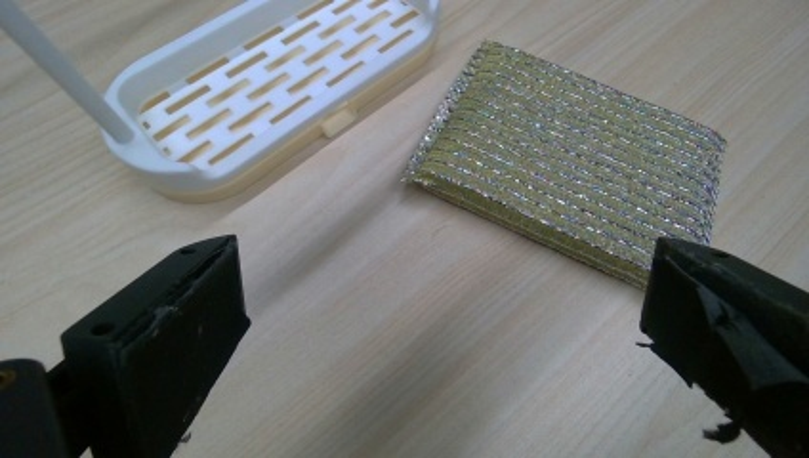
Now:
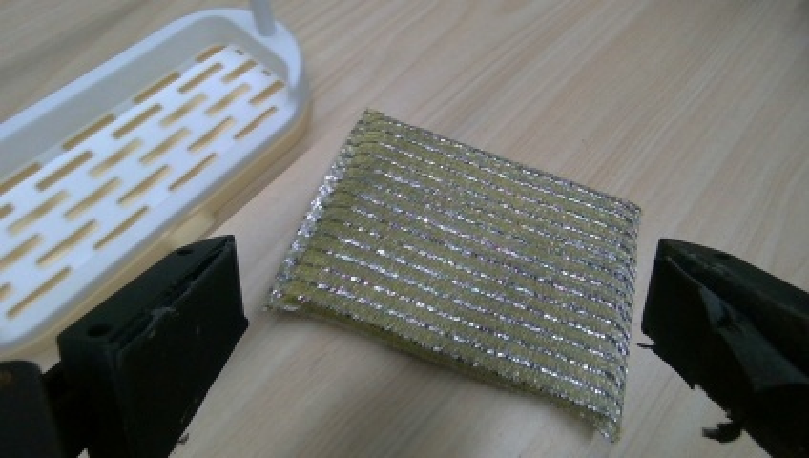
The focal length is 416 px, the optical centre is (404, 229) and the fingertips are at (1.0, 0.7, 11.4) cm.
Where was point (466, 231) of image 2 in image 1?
[571, 137]
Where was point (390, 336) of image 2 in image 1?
[504, 211]
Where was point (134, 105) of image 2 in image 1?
[298, 20]
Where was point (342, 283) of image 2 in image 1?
[468, 165]
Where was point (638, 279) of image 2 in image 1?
[719, 196]
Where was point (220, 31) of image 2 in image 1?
out of view
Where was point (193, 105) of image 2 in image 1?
[345, 24]
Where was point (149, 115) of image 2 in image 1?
[310, 29]
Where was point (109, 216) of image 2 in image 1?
[281, 100]
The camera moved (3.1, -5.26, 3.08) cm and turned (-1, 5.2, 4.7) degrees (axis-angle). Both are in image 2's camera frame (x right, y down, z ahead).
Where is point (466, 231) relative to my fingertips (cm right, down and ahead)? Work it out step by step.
In image 1: (571, 137)
Lens distortion: small
Corrected for the turn = (571, 137) rotated by (1, -5.2, -4.7) degrees = (521, 121)
Disparity in y = 121 − 231 = -110 px
Pixels from centre = 121 − 229 = -108 px
Depth = (focal length × move down − pixels from centre × move ahead) ÷ disparity = (416 × (-5.26) − (-108) × 3.08) ÷ (-110) = (-2188.16 − (-332.64)) ÷ (-110) = -1855.52 ÷ (-110) = 16.9 cm
Right of the camera = (x − centre x) × depth ÷ focal length = (466 − 404) × 16.9 ÷ 416 = 2.5 cm
Down from the camera = (y − centre y) × depth ÷ focal length = (231 − 229) × 16.9 ÷ 416 = 0.1 cm
Offset = (right, down, depth) − fingertips = (2.5, 0.1, 16.9) − (1.0, 0.7, 11.4) = (1.5, -0.6, 5.5) cm
Would the fingertips close on that exact spot? no
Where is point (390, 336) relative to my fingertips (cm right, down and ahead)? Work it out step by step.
In image 1: (504, 211)
Lens distortion: small
Corrected for the turn = (504, 211) rotated by (1, -5.2, -4.7) degrees = (463, 198)
Disparity in y = 198 − 336 = -138 px
Pixels from centre = 198 − 229 = -31 px
Depth = (focal length × move down − pixels from centre × move ahead) ÷ disparity = (416 × (-5.26) − (-31) × 3.08) ÷ (-138) = (-2188.16 − (-95.48)) ÷ (-138) = -2092.68 ÷ (-138) = 15.2 cm
Right of the camera = (x − centre x) × depth ÷ focal length = (390 − 404) × 15.2 ÷ 416 = -0.5 cm
Down from the camera = (y − centre y) × depth ÷ focal length = (336 − 229) × 15.2 ÷ 416 = 3.9 cm
Offset = (right, down, depth) − fingertips = (-0.5, 3.9, 15.2) − (1.0, 0.7, 11.4) = (-1.5, 3.2, 3.8) cm
Would the fingertips close on that exact spot? no
